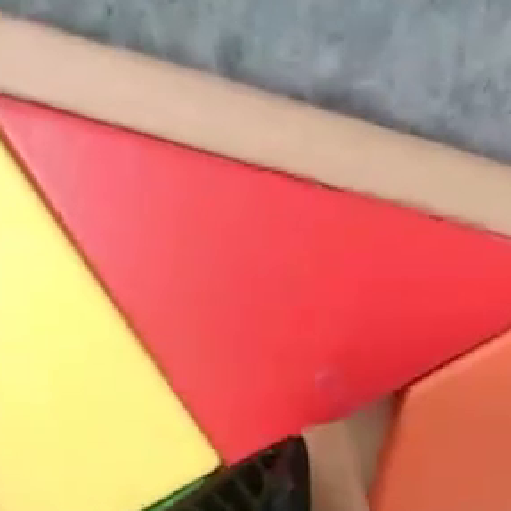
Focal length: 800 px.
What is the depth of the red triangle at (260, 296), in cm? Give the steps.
Actual span: about 4.6 cm
Opposite edges: (217, 450), (293, 179)
Span in pixels = sqrt((293 - 217)^2 + (450 - 179)^2) = 281 px
Depth = focal length * actual span / span in pixels = 800 * 4.6 / 281 = 13.1 cm
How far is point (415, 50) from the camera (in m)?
0.13
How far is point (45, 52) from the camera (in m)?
0.11
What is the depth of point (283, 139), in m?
0.12
